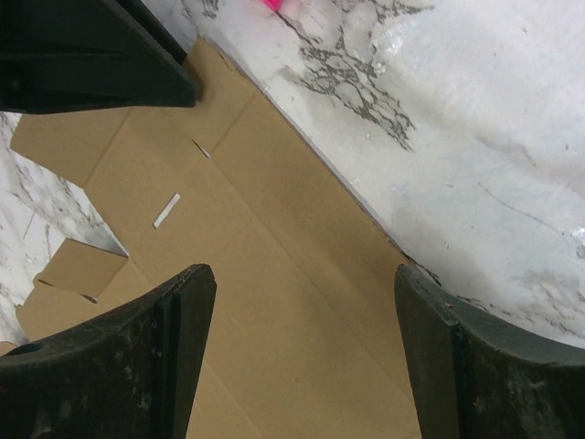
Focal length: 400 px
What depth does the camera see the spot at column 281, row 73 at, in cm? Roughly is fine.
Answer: That's 20 cm.
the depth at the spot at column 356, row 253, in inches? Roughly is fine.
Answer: Roughly 8 in.
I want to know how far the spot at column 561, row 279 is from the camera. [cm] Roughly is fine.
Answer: That's 15 cm.
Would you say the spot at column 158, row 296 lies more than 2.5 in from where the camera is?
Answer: Yes.
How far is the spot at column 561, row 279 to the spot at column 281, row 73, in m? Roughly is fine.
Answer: My estimate is 0.16 m.
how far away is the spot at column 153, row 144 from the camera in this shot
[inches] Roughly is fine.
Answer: 9 in or so.
